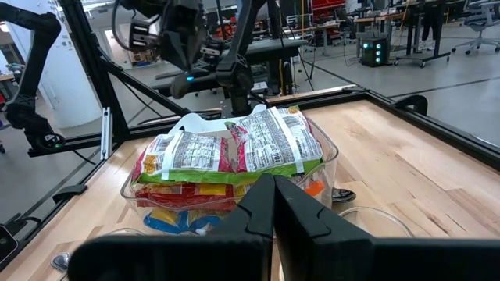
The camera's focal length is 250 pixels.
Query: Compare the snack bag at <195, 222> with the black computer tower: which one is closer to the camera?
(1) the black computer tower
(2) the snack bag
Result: 2
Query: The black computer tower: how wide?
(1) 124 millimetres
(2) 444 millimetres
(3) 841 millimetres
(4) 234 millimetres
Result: 2
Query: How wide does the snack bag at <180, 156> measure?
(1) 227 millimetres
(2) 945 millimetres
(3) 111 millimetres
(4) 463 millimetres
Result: 3
